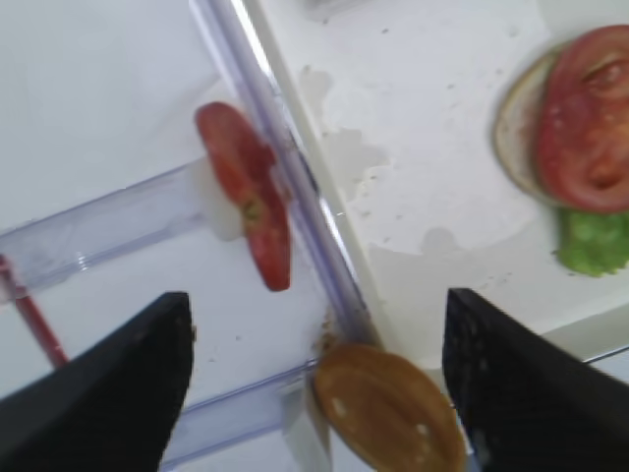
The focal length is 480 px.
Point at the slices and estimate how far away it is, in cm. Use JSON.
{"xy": [247, 198], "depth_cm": 21.0}
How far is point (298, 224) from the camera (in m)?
0.271
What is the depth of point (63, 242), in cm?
27.0
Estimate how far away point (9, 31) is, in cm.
24.0
